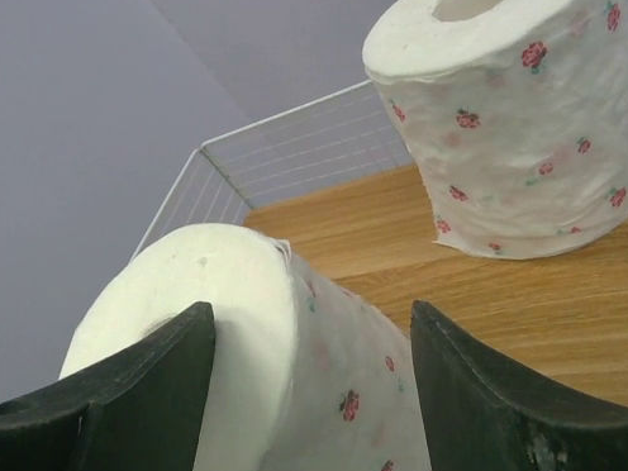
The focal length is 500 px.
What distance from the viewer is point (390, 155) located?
0.360 m

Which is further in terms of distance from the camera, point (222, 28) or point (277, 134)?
point (222, 28)

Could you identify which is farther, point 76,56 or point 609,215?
point 76,56

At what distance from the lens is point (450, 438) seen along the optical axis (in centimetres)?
10.3

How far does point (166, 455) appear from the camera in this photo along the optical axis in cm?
10.4

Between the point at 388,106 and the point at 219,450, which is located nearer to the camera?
the point at 219,450

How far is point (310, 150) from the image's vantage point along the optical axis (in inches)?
14.56

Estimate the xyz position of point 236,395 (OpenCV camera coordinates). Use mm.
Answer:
(-21, 43, 132)

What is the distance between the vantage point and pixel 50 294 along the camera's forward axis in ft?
1.879

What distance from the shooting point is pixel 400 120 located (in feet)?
0.734

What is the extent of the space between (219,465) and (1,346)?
518 mm

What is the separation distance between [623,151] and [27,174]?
57.1 cm

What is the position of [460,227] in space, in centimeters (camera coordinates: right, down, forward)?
(7.6, -0.4, 25.7)

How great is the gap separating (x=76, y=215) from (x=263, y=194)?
297mm

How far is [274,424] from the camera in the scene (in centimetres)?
12.2

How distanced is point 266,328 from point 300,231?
0.235m

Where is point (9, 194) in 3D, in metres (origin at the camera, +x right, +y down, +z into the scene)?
(-0.327, -0.044, 0.545)

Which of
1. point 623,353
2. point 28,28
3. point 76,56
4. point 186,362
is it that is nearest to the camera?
point 186,362

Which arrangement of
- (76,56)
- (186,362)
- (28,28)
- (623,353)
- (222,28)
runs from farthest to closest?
(222,28), (76,56), (28,28), (623,353), (186,362)

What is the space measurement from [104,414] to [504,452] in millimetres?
61

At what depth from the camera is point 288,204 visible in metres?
0.403

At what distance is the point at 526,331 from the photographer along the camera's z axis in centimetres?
22.0

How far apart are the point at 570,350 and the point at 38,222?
55.6cm
